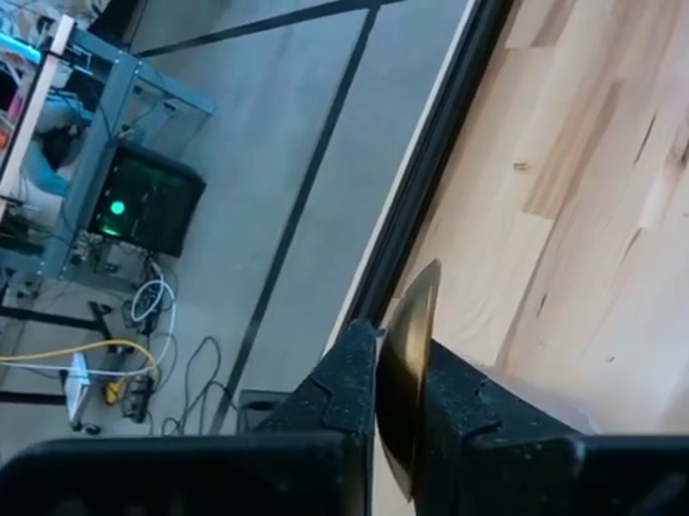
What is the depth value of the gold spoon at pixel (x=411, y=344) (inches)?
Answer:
3.3 in
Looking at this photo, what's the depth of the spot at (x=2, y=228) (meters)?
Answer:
2.281 m
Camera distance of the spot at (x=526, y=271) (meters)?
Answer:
0.298 m
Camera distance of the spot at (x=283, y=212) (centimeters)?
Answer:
201.8 cm
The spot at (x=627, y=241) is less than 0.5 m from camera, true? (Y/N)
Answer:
Y
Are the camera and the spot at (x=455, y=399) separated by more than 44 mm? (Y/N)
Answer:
Y
